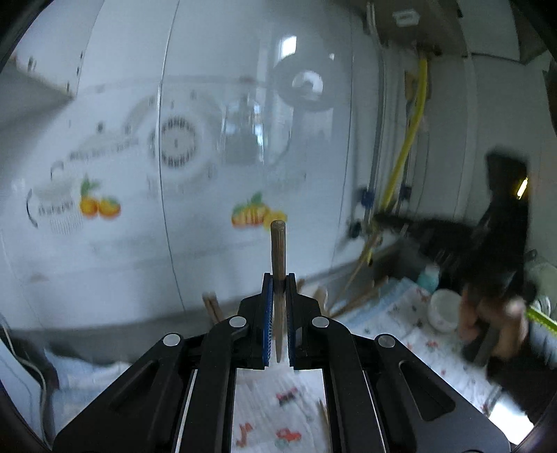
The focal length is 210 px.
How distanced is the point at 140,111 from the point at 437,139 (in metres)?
0.672

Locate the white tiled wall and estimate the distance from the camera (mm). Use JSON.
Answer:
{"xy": [195, 244], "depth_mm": 298}

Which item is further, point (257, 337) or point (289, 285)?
point (289, 285)

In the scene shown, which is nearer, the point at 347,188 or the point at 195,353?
the point at 195,353

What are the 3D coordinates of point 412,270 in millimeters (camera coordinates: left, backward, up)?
(-425, -588, -145)

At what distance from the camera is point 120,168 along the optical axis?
0.205 meters

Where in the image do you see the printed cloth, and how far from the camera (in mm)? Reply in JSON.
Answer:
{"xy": [411, 314], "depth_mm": 464}

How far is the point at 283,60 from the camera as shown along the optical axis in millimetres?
258

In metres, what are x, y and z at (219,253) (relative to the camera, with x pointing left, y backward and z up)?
(0.095, -0.325, -0.044)

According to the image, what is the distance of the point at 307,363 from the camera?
0.065 metres

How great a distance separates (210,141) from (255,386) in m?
0.402

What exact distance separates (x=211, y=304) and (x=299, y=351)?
150mm

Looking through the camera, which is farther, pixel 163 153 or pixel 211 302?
pixel 163 153

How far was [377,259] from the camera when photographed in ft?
1.785

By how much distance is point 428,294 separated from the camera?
0.460 m

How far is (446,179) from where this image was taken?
0.458 m

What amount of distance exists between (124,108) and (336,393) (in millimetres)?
311

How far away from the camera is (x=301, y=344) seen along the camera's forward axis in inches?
2.78

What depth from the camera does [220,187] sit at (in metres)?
0.289
